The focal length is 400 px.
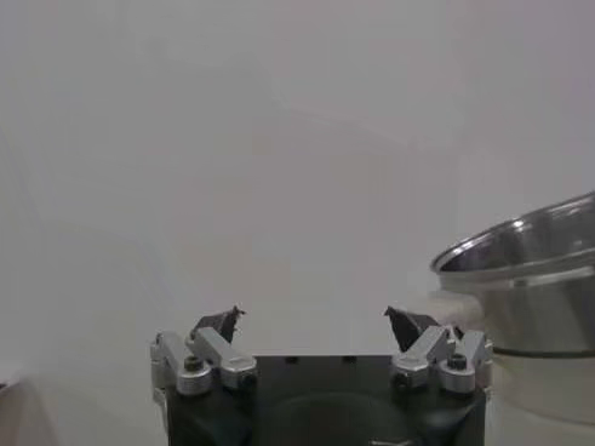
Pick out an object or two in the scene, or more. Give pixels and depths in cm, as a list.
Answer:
- steamer [582, 279]: 27.5 cm

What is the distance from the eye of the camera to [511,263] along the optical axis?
0.473 meters

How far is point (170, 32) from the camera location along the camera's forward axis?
0.625 metres

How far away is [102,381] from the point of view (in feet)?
2.257

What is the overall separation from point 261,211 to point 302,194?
7.2cm

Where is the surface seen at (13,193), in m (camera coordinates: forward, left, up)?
(0.665, 0.481, 0.050)

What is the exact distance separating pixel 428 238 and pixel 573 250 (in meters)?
0.201

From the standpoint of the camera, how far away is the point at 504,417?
37.8cm

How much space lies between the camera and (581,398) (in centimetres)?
29.8

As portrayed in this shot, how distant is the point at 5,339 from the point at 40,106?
41.2 centimetres

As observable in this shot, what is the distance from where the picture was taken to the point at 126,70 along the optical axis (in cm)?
63.5

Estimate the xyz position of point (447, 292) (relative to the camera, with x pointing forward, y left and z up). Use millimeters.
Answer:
(380, -143, -66)

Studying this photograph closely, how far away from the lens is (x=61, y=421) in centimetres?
70.0

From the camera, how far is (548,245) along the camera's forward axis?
0.473m

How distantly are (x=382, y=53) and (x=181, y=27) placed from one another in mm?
317
